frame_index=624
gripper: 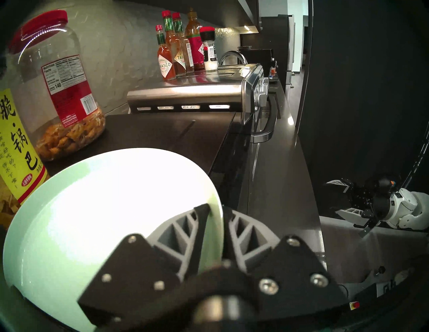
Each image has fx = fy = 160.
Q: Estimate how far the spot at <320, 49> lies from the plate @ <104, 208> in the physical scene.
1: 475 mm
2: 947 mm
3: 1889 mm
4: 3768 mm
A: 2
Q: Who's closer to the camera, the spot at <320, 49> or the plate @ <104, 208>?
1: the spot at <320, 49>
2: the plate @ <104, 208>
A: 2
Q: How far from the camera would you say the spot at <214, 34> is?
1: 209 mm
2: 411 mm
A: 2
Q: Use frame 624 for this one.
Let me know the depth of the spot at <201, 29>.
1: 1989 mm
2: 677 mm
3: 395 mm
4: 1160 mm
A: 3
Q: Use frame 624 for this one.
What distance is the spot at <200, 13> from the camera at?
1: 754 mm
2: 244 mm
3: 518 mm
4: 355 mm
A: 1
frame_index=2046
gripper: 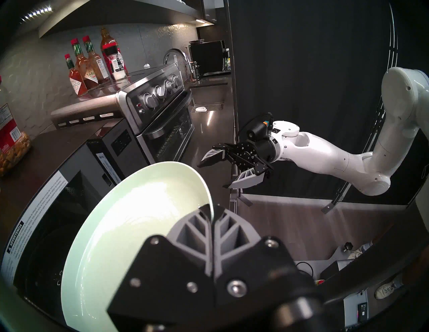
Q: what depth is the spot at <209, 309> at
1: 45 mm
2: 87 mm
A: 1
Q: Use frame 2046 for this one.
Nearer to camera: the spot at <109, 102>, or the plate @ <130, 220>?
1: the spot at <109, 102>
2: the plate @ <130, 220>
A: 2
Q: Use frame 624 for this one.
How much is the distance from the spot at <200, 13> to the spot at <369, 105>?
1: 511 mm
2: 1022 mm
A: 2
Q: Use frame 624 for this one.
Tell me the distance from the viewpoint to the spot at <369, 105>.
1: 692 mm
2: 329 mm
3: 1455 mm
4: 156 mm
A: 1
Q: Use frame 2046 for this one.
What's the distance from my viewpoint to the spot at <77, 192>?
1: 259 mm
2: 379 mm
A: 1
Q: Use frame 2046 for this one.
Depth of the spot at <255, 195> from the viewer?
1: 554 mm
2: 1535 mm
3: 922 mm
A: 2
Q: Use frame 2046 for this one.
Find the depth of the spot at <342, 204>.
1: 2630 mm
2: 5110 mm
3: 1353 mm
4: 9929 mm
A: 3
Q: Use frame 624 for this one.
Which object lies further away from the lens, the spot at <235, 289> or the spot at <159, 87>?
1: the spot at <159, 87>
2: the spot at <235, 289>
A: 1
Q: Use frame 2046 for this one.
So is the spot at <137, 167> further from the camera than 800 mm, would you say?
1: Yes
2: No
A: 2
